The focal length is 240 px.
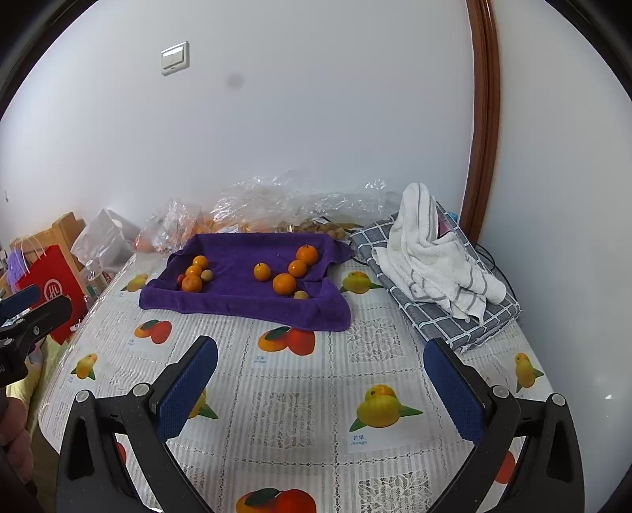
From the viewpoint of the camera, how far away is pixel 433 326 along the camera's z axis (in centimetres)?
31.3

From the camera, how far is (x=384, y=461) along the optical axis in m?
0.192

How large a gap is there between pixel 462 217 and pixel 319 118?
1.566 ft

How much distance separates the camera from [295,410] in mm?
252

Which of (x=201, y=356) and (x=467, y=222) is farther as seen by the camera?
(x=467, y=222)

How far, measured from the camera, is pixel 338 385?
0.918ft

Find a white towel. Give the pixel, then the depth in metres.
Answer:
(431, 257), 0.357 metres

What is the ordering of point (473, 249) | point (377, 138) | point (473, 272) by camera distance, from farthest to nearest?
1. point (377, 138)
2. point (473, 249)
3. point (473, 272)

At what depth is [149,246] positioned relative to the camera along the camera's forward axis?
526mm

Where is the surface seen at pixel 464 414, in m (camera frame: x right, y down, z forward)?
(0.052, 0.053, 0.065)

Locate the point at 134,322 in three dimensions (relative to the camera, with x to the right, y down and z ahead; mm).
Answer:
(-352, 102, 352)

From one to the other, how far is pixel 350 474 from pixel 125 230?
0.947m

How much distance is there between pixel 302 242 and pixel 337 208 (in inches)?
4.05

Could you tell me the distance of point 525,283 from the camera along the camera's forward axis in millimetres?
393

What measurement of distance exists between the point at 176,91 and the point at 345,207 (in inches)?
21.64

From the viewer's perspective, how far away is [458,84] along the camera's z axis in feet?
1.332

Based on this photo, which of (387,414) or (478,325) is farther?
(478,325)

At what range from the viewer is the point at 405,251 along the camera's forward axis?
15.81 inches
